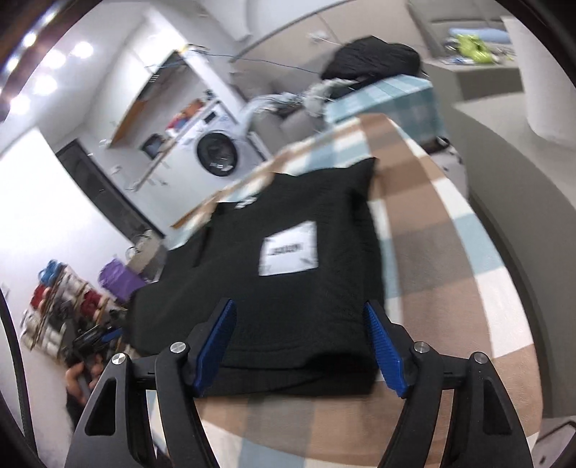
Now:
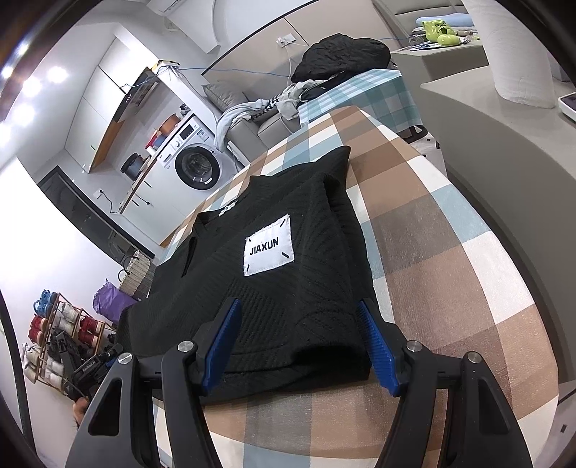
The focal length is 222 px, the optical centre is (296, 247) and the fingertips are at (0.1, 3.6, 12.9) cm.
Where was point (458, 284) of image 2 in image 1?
[466, 315]
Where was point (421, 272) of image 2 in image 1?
[434, 298]
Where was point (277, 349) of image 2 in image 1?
[289, 350]
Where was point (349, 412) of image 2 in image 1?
[349, 421]
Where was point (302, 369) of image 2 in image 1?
[309, 374]
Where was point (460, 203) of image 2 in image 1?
[479, 235]
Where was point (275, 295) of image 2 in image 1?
[291, 299]
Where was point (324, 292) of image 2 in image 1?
[340, 302]
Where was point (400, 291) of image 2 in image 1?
[412, 314]
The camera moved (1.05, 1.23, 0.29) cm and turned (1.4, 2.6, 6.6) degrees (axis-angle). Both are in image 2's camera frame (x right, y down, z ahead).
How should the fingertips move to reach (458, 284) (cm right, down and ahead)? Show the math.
Match in image 1: (466, 315)
Lens distortion: too large to triangulate
Depth ≈ 11.9 cm
Right of the camera ≈ 11.0 cm
Down from the camera ≈ 2.5 cm
Offset = (right, down, depth) - fingertips = (11.0, 2.5, 11.9) - (0.1, 3.6, 12.9) = (10.9, -1.1, -1.0) cm
If I closed now, would that point be between the fingertips? no
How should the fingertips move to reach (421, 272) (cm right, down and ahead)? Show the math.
Match in image 1: (434, 298)
Lens distortion: too large to triangulate
Depth ≈ 14.4 cm
Right of the camera ≈ 9.3 cm
Down from the camera ≈ 1.8 cm
Offset = (right, down, depth) - fingertips = (9.3, 1.8, 14.4) - (0.1, 3.6, 12.9) = (9.2, -1.8, 1.5) cm
If I closed now, would that point be between the fingertips? no
